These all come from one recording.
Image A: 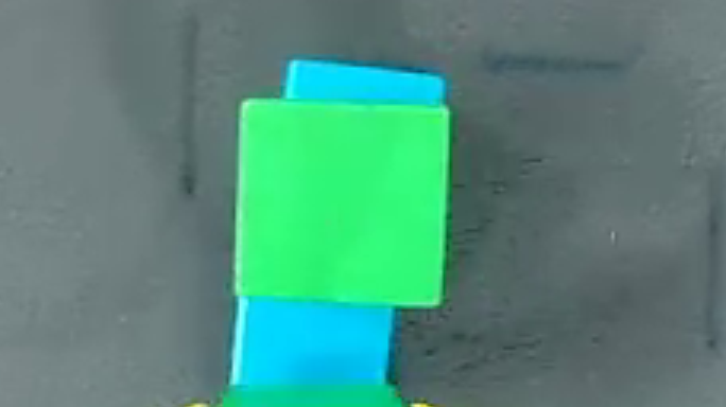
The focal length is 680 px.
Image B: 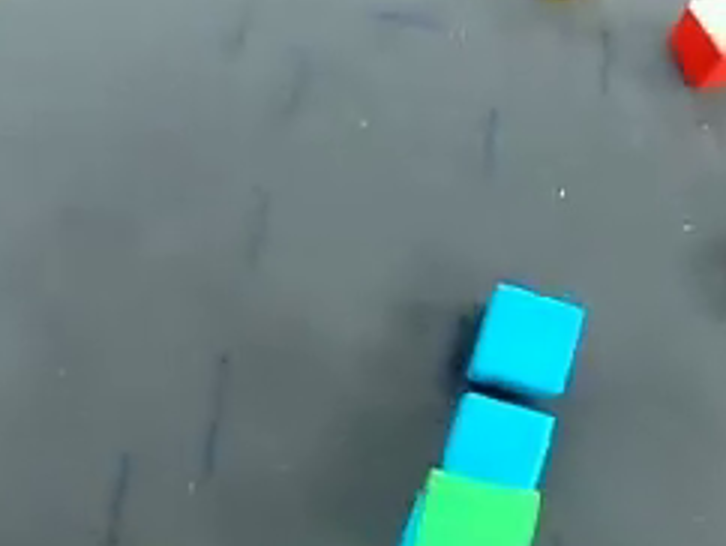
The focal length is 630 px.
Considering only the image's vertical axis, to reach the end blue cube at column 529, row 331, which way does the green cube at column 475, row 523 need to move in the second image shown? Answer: Up.
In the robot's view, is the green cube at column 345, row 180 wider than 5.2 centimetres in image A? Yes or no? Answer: No.
